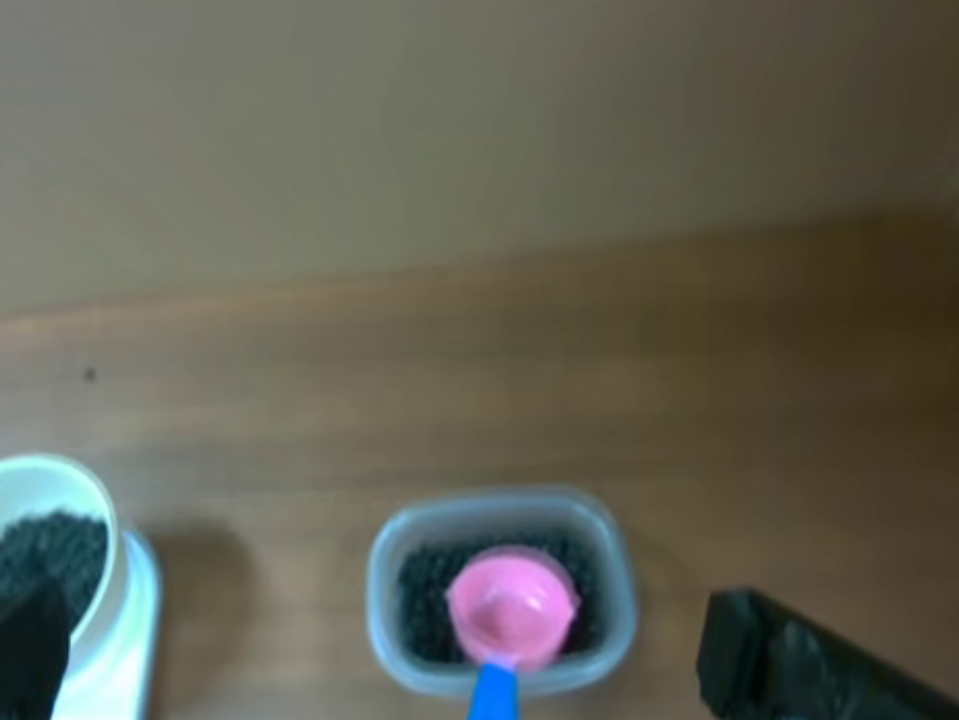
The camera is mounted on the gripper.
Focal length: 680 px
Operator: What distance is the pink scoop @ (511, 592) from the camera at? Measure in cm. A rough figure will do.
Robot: 45 cm
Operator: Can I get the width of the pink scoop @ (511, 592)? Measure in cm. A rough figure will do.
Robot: 8 cm
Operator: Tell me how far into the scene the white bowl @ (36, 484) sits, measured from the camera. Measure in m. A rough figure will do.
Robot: 0.49 m
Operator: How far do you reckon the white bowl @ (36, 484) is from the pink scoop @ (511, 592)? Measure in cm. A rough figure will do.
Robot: 35 cm
